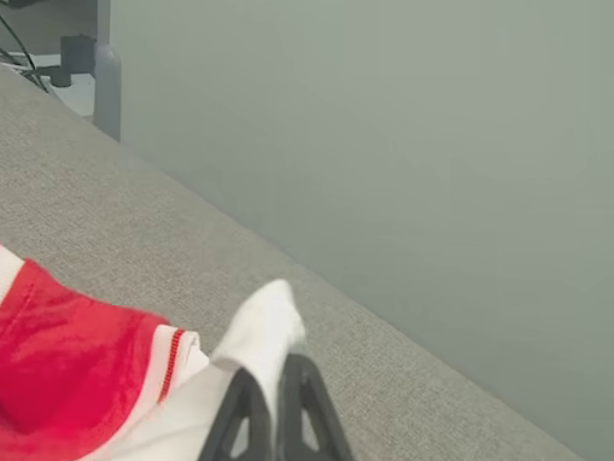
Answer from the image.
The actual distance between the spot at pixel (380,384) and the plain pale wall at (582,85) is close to 0.28 metres.
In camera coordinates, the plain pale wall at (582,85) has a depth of 0.45 metres.
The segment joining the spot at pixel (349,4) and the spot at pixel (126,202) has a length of 0.28 metres.
